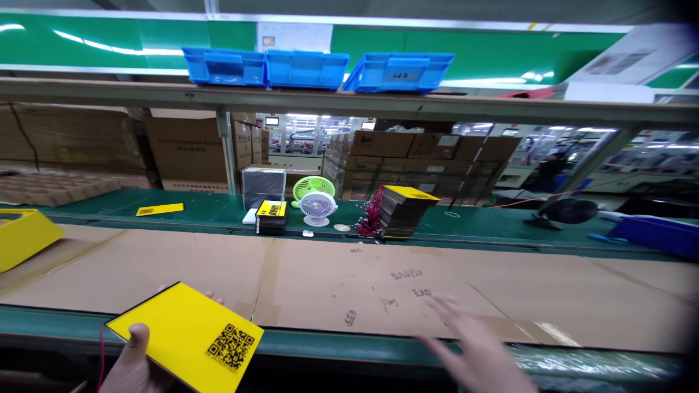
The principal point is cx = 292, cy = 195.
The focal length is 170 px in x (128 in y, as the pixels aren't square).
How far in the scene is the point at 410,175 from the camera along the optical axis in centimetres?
115.4

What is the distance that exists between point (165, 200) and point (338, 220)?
39.28 inches

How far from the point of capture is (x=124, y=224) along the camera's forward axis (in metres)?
0.734

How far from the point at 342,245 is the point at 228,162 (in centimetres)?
87.3

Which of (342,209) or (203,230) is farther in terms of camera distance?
(342,209)

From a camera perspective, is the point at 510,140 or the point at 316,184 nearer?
the point at 316,184

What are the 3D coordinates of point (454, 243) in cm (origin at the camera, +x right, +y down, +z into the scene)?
(66.7, 26.4, 71.0)

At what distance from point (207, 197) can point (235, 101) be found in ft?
2.390

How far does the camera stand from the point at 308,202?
0.718 m

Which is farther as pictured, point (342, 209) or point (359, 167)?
point (359, 167)

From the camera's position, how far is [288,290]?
436 mm

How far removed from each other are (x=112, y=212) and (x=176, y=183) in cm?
48.3

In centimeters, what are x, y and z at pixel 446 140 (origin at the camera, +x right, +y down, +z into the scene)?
(89.4, -42.1, 100.3)

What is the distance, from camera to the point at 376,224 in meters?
0.738

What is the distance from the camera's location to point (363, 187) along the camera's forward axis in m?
1.194

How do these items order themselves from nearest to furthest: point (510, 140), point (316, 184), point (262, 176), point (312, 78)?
point (312, 78), point (262, 176), point (316, 184), point (510, 140)

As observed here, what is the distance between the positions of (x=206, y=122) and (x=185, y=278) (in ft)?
3.413

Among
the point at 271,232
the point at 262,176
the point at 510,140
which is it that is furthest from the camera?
the point at 510,140

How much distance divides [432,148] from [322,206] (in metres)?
0.878

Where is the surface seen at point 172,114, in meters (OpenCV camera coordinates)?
(-0.735, -0.654, 1.051)

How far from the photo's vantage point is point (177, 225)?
73.8 cm

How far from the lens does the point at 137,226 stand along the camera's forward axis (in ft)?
2.362

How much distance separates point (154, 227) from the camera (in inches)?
28.33
